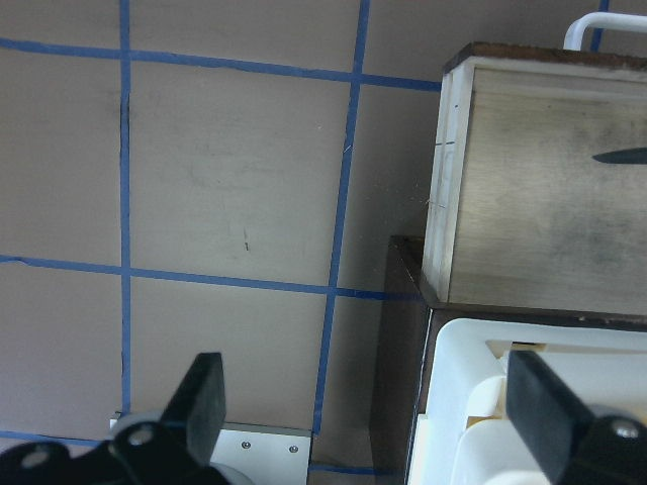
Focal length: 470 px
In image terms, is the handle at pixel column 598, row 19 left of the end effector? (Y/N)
N
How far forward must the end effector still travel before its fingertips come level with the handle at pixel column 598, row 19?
About 8.7 inches.
